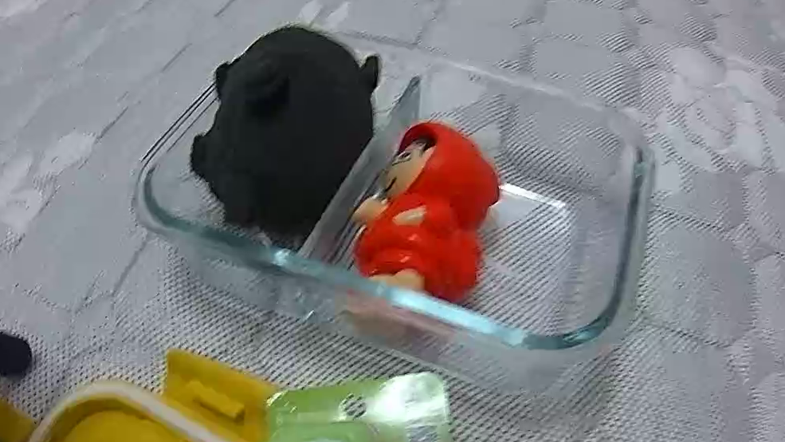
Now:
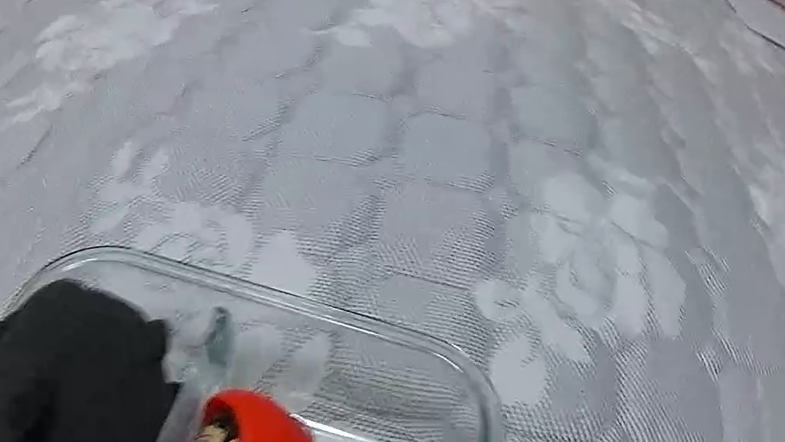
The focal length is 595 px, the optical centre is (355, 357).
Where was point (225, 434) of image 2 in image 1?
[424, 145]
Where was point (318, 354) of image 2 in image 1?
[492, 138]
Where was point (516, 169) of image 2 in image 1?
[646, 41]
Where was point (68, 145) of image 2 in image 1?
[258, 3]
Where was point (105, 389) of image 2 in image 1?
[331, 86]
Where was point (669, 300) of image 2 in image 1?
[783, 148]
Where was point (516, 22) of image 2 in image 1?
out of view
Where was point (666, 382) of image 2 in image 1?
out of view
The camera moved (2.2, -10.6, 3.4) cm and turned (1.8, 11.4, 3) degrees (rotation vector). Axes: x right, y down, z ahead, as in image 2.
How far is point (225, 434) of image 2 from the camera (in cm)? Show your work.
In image 1: (424, 145)
Lens distortion: too large to triangulate
Depth by eye ≈ 20.4 cm
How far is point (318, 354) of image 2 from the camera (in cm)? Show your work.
In image 1: (492, 138)
Lens distortion: too large to triangulate
Depth by eye ≈ 27.2 cm
